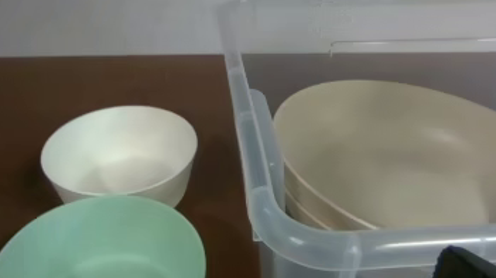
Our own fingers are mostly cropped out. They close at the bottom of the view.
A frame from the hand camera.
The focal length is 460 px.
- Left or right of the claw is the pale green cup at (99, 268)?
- Left
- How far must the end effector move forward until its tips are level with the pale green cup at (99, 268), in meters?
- 0.157 m
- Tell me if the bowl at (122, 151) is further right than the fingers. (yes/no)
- No
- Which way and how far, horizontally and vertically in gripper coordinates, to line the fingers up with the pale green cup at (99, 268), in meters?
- 0.080 m left, 0.156 m down
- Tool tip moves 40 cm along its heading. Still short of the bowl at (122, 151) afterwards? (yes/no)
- No
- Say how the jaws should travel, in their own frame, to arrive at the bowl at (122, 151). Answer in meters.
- 0.086 m left, 0.137 m down, 0.277 m forward
